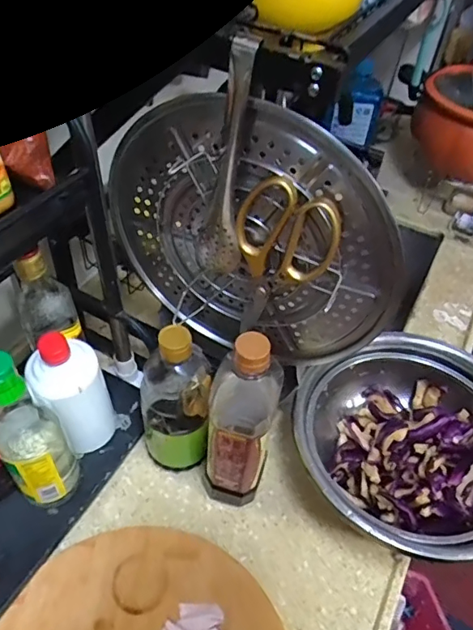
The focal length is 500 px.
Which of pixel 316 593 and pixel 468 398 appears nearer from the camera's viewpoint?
pixel 316 593

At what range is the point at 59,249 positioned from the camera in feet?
2.172

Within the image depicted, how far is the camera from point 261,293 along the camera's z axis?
0.506 meters

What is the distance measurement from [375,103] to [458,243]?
327 millimetres

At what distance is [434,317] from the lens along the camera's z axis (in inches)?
34.86

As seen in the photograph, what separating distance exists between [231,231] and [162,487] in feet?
1.155

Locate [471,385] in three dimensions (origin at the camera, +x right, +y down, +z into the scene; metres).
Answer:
(0.312, 0.093, 0.668)

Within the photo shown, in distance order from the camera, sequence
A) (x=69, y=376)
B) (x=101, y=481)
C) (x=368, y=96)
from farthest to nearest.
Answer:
(x=368, y=96), (x=101, y=481), (x=69, y=376)

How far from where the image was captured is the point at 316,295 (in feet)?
1.652

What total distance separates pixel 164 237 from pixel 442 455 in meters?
0.434

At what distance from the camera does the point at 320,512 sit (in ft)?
2.077

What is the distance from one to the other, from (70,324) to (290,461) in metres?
0.339

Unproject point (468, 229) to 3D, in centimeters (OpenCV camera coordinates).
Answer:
(46.7, -17.2, 101.2)

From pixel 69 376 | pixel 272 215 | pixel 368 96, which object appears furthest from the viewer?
pixel 368 96

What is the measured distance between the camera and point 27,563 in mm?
546

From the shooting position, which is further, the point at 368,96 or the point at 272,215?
the point at 368,96

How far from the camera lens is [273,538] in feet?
1.984

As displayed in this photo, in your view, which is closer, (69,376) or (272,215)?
(272,215)

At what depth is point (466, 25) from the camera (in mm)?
1111

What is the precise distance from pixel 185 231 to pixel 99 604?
0.403m

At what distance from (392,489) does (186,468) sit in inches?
10.00

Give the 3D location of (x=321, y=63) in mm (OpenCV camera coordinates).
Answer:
(57, -170, 340)

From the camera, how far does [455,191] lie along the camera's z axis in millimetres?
1028
